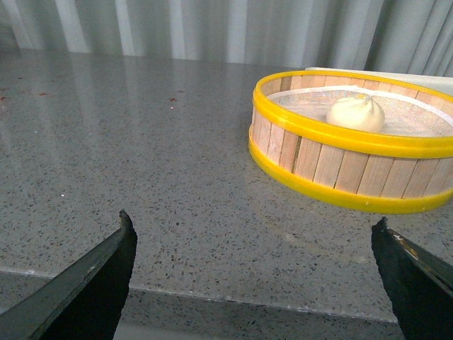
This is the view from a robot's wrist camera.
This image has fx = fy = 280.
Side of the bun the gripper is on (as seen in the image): left
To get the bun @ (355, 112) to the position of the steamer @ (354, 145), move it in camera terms 3.6 centimeters left, 4.0 centimeters down and 7.5 centimeters back.
